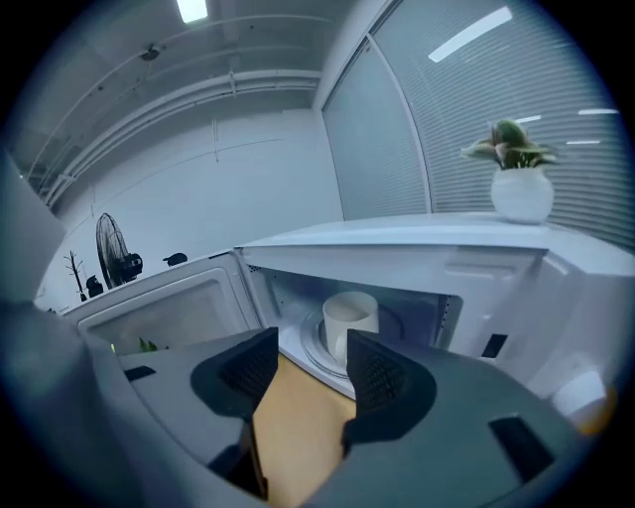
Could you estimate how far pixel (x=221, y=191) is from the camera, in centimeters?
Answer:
Depth: 153.3 centimeters.
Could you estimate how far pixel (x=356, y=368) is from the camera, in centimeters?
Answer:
Depth: 8.7 centimeters.
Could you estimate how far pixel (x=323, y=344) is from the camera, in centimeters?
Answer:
Depth: 26.3 centimeters.
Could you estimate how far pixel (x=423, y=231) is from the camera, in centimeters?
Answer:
Depth: 9.2 centimeters.
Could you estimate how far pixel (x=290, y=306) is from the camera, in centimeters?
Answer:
Depth: 35.2 centimeters.
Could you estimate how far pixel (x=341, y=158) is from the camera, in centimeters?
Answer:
Depth: 142.2 centimeters.
